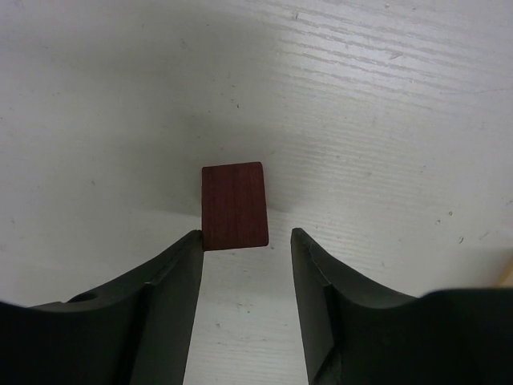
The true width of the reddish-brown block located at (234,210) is 0.029 metres.
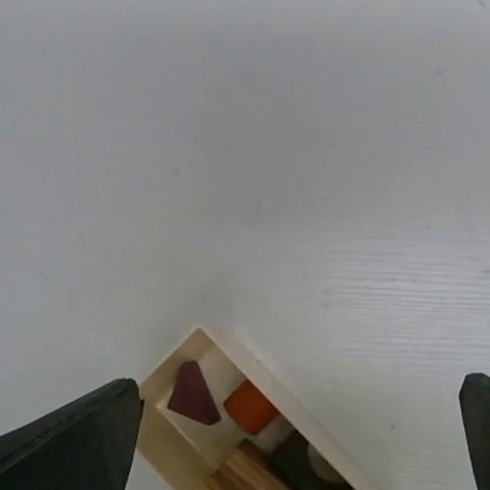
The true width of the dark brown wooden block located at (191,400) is 0.028 metres.
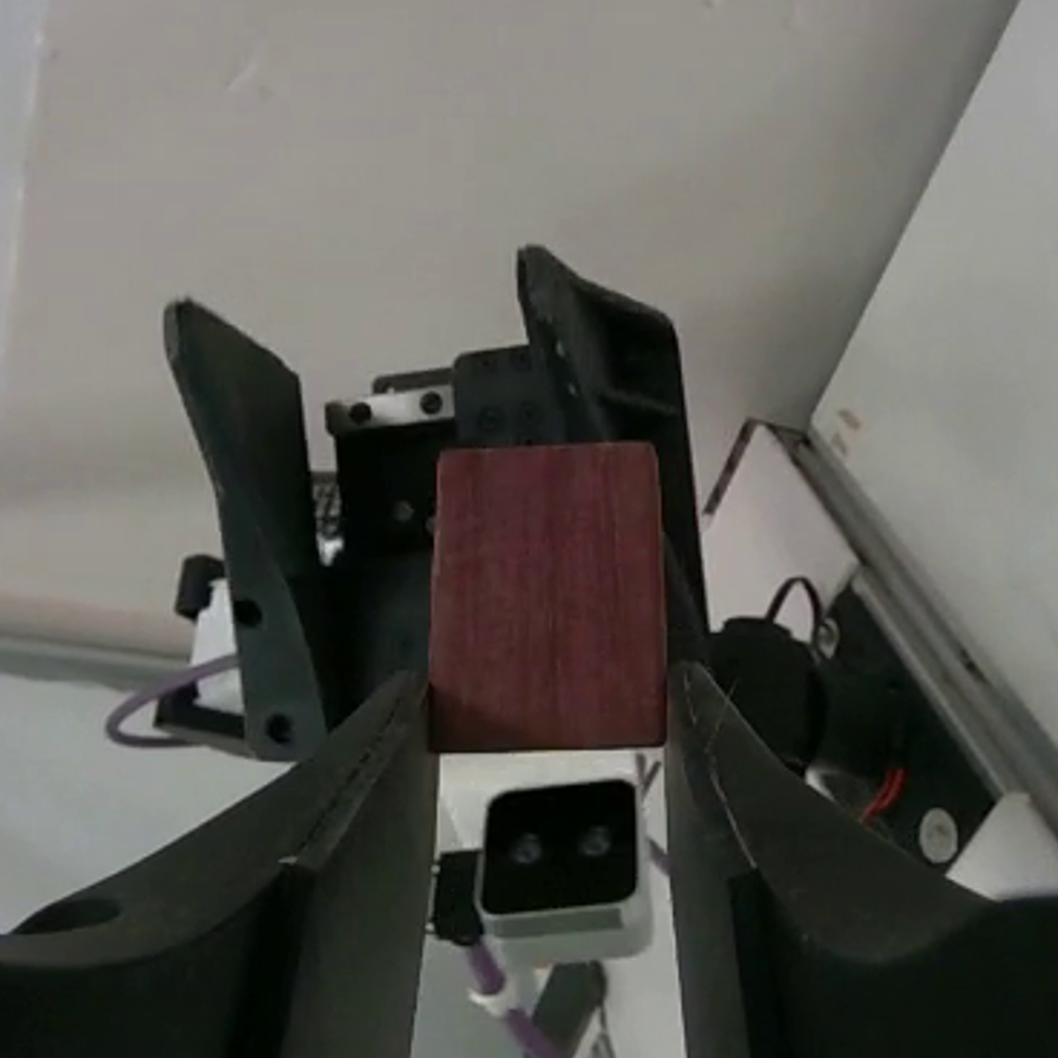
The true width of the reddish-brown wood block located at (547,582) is 0.030 metres.
